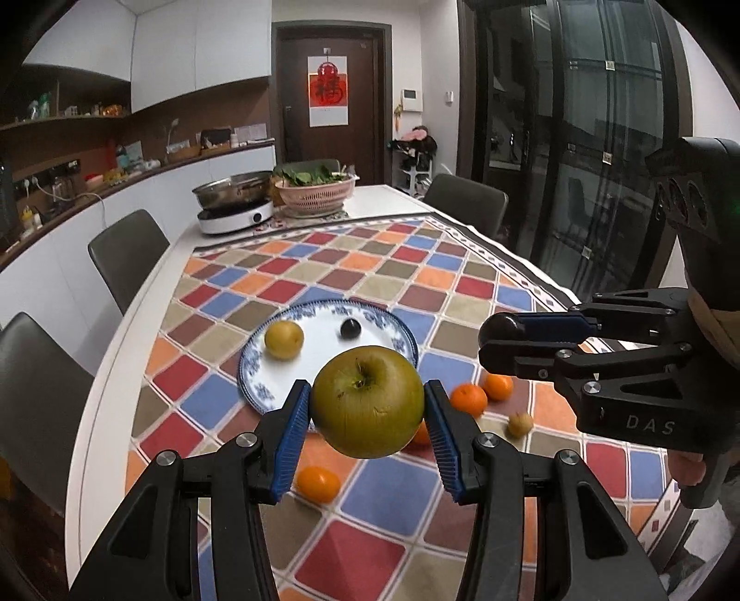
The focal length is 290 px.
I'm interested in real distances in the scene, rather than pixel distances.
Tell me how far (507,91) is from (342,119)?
1.534m

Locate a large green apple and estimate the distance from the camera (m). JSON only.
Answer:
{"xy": [368, 402], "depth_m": 0.097}

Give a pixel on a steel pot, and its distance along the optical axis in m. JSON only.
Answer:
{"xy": [233, 192], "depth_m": 0.673}

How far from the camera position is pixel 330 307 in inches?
16.33

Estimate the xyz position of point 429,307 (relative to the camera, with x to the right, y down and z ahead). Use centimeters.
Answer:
(9.6, -1.1, 43.2)

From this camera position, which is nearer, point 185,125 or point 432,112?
point 185,125

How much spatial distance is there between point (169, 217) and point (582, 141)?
8.289 ft

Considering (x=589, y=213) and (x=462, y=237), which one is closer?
(x=462, y=237)

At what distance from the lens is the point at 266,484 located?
0.063 m

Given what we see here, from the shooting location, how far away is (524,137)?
1.252m

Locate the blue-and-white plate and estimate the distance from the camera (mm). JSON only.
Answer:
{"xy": [403, 338], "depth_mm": 356}

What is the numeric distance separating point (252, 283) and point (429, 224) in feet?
1.639

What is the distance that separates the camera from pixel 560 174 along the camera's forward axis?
3.593ft

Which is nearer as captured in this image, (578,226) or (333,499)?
(333,499)

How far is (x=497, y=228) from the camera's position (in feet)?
2.397

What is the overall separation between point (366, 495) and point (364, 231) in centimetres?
61.5

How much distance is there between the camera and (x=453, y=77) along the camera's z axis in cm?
143.4

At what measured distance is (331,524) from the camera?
0.188 metres

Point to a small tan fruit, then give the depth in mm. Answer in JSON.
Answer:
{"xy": [521, 424], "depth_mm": 237}

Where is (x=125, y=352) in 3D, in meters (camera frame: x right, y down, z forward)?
(-0.399, 0.064, 0.341)

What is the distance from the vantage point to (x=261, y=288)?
48.7 cm
